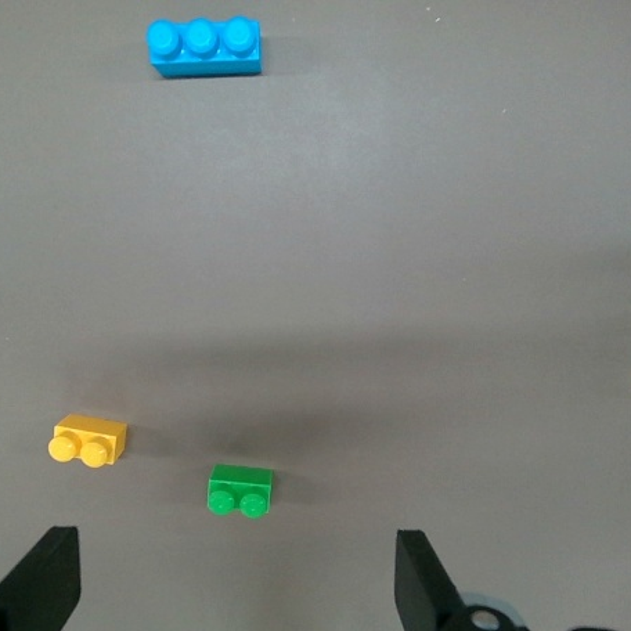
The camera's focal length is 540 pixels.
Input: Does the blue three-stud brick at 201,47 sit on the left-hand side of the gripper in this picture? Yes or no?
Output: yes
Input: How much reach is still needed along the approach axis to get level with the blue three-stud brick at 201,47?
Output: 30.4 cm
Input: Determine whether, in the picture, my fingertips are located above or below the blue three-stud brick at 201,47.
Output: below
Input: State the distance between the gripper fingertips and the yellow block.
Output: 39.9 cm
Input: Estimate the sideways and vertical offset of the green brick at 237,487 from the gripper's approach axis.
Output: left 2.7 cm; down 11.9 cm
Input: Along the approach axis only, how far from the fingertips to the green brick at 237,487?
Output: 36.2 cm
